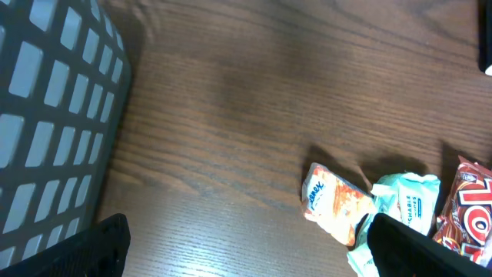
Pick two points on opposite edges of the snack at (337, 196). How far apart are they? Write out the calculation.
True span ≈ 4.7 cm
Opposite edges: (319, 224), (347, 181)
Apparent span = √((347 - 319)² + (224 - 181)²) = 51 px
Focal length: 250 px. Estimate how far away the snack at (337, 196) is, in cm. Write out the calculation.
Depth = focal length · true span / apparent span = 250 · 4.7 / 51 = 23.0 cm
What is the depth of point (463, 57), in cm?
27.7
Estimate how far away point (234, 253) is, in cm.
25.1
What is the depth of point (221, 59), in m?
0.272
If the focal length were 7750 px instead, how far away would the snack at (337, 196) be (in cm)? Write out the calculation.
Depth = focal length · true span / apparent span = 7750 · 4.7 / 51 = 714.2 cm
